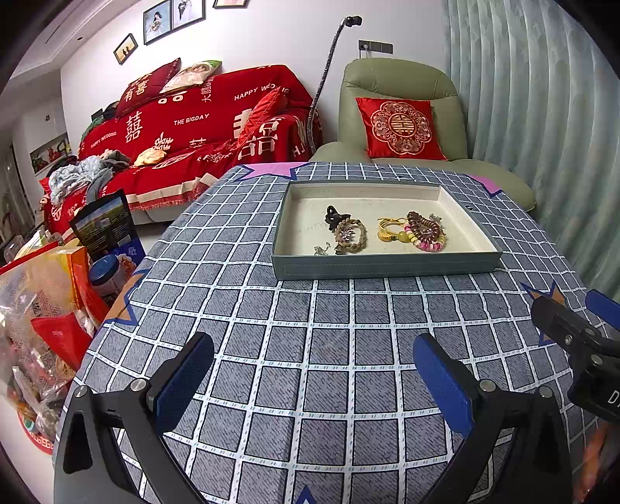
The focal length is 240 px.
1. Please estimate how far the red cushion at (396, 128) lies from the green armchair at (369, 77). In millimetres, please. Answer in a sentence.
I'd say 424 mm.
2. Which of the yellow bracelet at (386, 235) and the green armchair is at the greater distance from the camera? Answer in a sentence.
The green armchair is more distant.
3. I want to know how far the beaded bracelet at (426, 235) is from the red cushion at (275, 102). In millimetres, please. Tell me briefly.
~1058 mm
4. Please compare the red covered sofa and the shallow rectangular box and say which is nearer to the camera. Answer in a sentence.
The shallow rectangular box is the nearer one.
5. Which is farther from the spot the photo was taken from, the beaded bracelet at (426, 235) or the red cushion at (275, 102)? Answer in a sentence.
The red cushion is more distant.
